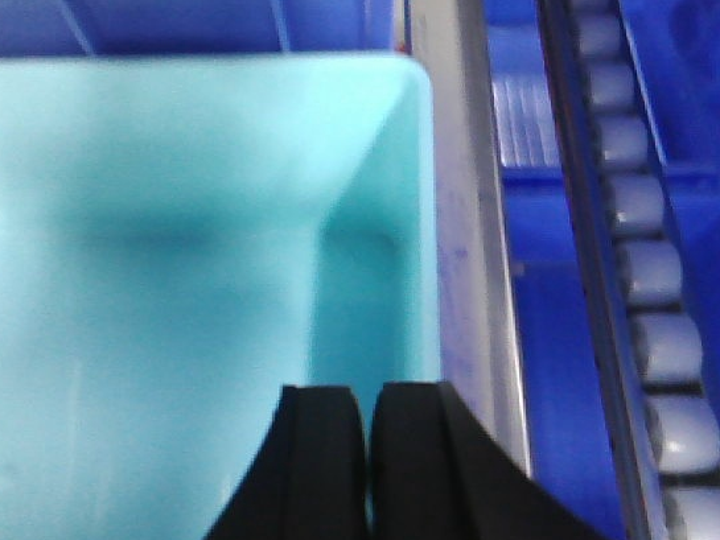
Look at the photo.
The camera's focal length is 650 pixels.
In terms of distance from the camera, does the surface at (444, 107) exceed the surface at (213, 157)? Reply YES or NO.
YES
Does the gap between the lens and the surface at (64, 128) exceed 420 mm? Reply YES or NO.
NO
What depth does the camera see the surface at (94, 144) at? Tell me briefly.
About 238 mm.
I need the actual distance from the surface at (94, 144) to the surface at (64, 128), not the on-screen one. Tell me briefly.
Around 11 mm, point to point.
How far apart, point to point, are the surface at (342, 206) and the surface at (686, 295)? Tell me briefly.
Roughly 155 mm in a straight line.
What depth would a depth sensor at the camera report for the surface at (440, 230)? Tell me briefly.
Approximately 278 mm.
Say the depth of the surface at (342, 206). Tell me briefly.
Somewhere near 270 mm.
